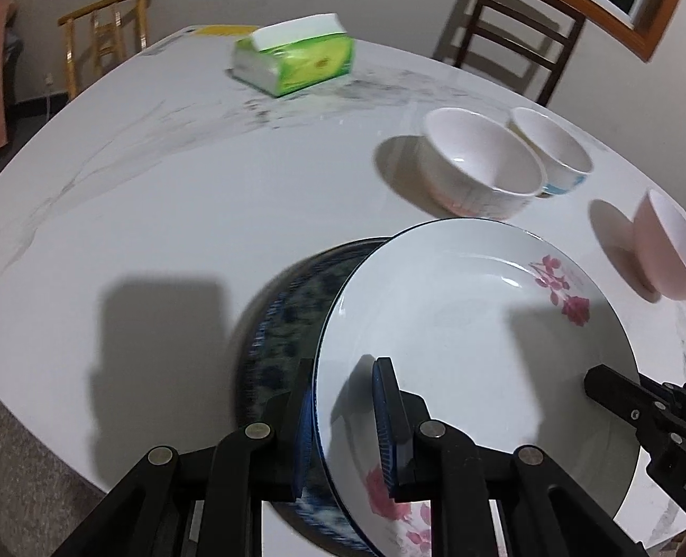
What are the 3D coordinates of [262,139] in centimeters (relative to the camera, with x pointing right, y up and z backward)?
(-7.9, 13.7, -29.2)

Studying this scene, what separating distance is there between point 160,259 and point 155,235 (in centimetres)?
2.5

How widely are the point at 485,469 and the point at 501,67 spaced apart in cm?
124.9

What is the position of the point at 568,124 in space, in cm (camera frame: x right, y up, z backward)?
(43.9, 30.4, -47.2)

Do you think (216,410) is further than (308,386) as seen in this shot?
Yes

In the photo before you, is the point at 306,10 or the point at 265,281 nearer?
the point at 265,281

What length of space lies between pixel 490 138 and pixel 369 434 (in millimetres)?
285

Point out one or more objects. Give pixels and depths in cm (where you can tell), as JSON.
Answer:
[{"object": "yellow chair", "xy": [106, 31]}, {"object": "dark chair", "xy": [526, 16]}, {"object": "white marbled table", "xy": [164, 201], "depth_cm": 23.9}, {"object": "green tissue pack", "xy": [296, 58], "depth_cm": 30.8}, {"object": "pink bowl", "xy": [671, 248]}, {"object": "dark blue patterned plate", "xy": [285, 317], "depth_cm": 18.1}]

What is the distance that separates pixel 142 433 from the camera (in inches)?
5.98

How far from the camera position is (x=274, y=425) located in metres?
0.08

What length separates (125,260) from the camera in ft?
0.68

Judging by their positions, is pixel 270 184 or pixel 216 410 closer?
pixel 216 410

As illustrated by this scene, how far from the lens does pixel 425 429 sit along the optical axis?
0.08m

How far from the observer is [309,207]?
0.25 metres

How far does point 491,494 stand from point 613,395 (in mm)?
108

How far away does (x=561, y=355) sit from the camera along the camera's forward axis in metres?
0.15

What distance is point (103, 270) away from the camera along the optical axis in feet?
0.66

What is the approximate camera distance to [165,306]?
0.639ft
